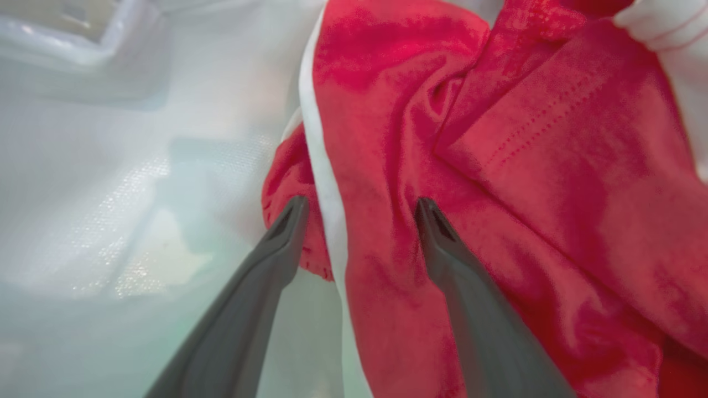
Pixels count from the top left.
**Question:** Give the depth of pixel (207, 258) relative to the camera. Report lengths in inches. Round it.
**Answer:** 5

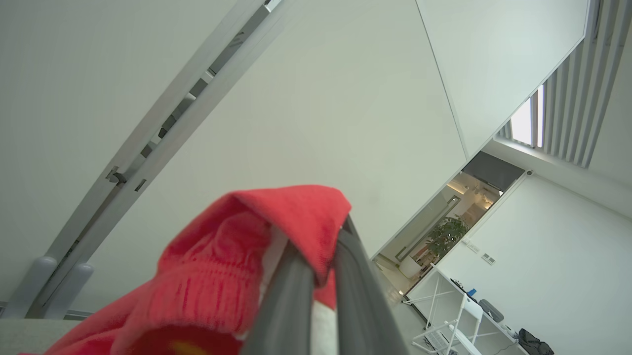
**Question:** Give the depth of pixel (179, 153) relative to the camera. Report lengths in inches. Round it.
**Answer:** 21

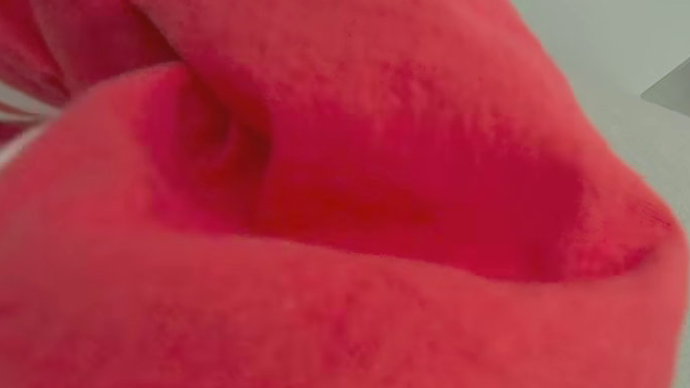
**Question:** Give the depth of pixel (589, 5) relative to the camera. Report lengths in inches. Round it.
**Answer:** 29

